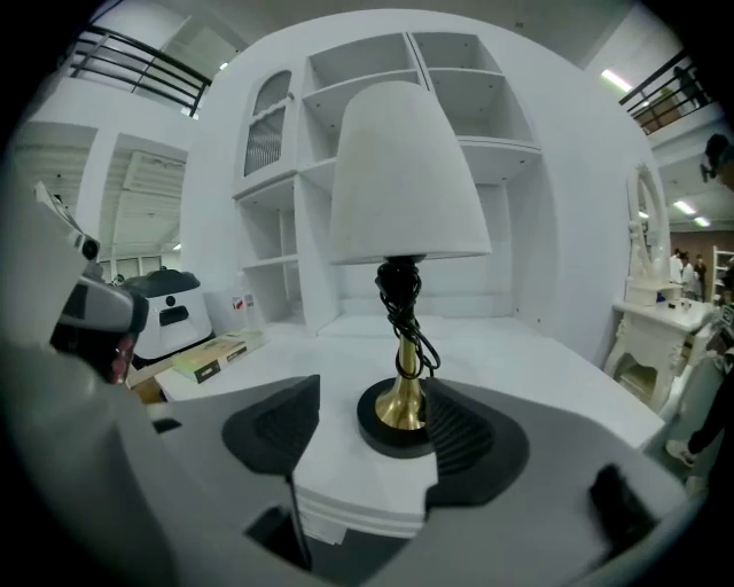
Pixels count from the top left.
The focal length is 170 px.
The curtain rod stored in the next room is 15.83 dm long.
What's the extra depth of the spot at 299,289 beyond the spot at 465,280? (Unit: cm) ~17.9 cm.
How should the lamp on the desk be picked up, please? Please grip it firmly by its stem and keep it upright, taking care not to crush the shade or snag the cord.
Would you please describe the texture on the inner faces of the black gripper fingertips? They have rows of fine raised ridges.
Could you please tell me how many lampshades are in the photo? Just one.
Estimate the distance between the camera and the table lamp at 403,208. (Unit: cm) ~10.3 cm.
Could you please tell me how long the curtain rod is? The curtain rod is 15.83 dm long.
